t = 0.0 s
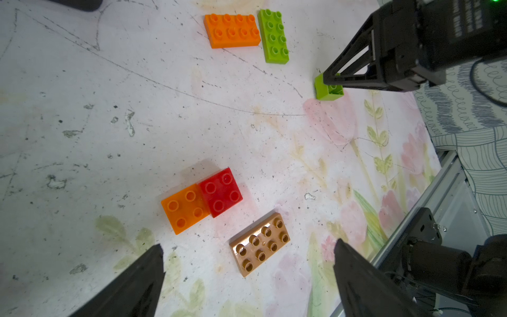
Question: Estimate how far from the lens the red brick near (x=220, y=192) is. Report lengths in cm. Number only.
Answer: 16.0

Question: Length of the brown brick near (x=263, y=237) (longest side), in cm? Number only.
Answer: 6.4

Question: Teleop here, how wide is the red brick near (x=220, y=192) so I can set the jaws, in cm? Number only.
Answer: 3.1

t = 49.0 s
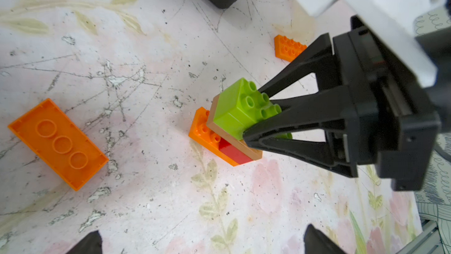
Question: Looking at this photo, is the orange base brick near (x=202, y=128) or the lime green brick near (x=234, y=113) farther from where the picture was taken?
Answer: orange base brick

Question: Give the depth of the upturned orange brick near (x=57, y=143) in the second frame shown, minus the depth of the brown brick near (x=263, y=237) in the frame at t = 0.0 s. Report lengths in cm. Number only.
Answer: -3.4

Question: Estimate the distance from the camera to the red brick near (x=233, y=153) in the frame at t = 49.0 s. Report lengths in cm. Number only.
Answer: 20.4

